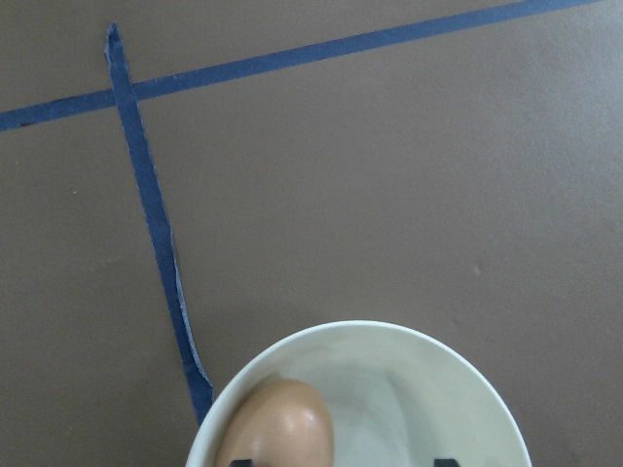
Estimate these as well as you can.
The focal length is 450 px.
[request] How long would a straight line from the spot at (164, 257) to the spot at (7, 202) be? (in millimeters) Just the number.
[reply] 76
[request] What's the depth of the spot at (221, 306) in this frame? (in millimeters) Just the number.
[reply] 206
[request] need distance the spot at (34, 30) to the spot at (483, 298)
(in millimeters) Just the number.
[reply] 263
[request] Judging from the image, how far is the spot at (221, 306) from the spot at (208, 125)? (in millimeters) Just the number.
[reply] 91
